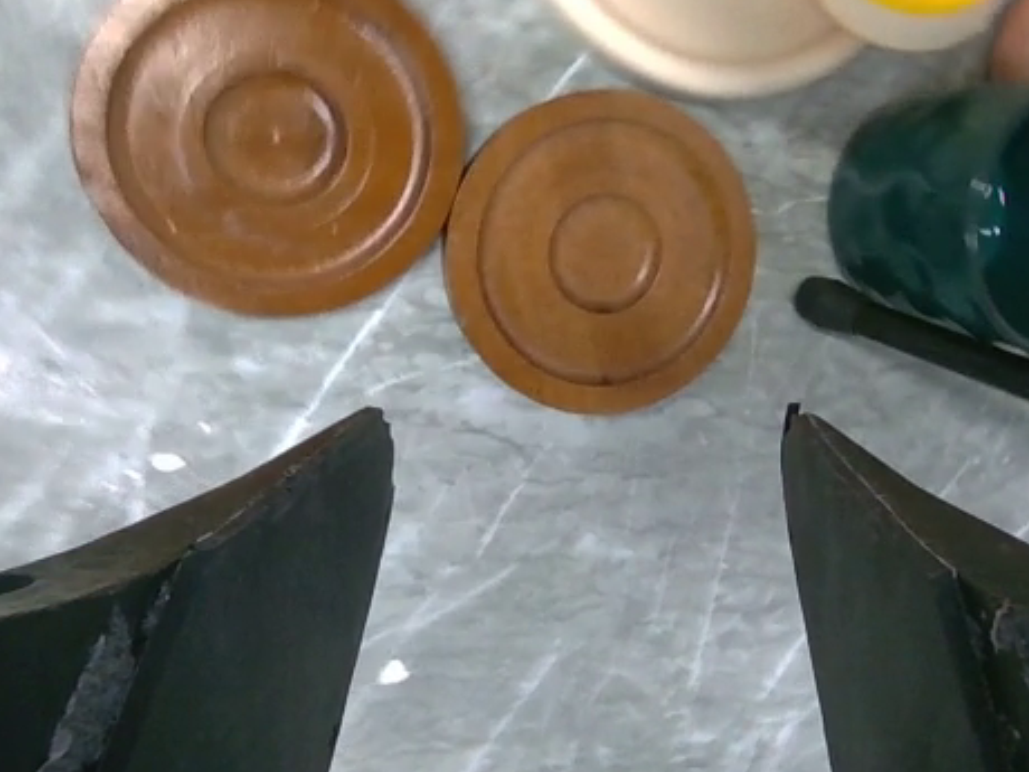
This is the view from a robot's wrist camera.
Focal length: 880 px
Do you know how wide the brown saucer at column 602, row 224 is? 10.9 cm
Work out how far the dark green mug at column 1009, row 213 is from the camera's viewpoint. 34.2 cm
